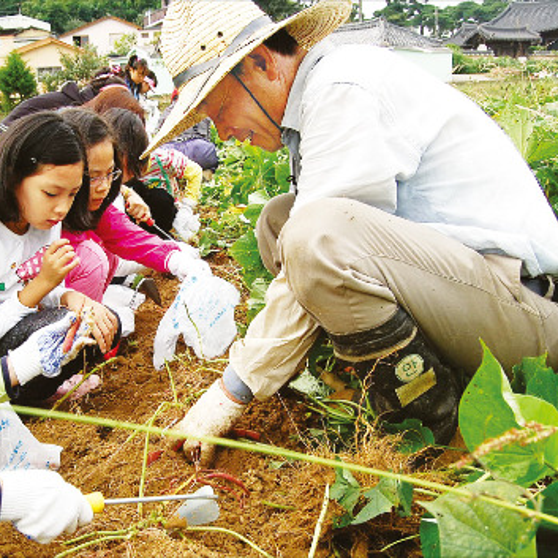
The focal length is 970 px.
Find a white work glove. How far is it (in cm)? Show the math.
Location: (41, 503)
Edge pixels: (0, 489), (90, 520)
Span in the image = sqrt((90 - 0)^2 + (520 - 489)^2) = 95 px
Actual span: about 14.6 cm
Distance from the camera = focal length * actual span / span in the image = 970 * 14.6 / 95 = 149.1 cm
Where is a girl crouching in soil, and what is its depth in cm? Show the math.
Location: (21, 253)
Edge pixels: (11, 399), (40, 114)
Span in the image = sqrt((40 - 11)^2 + (399 - 114)^2) = 286 px
Actual span: about 66.2 cm
Distance from the camera = focal length * actual span / span in the image = 970 * 66.2 / 286 = 224.5 cm
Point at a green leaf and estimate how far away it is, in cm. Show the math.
Location: (505, 416)
Edge pixels: (473, 378), (549, 473)
Span in the image = sqrt((549 - 473)^2 + (473 - 378)^2) = 122 px
Actual span: about 16.6 cm
Distance from the camera = focal length * actual span / span in the image = 970 * 16.6 / 122 = 132.0 cm
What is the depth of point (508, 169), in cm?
182.2
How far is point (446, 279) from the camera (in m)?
1.739
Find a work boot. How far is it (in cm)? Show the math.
Location: (403, 375)
Edge pixels: (350, 334), (456, 424)
Span in the image = sqrt((456 - 350)^2 + (424 - 334)^2) = 139 px
Actual span: about 24.9 cm
Distance from the camera = focal length * actual span / span in the image = 970 * 24.9 / 139 = 173.8 cm
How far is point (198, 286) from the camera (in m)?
2.428
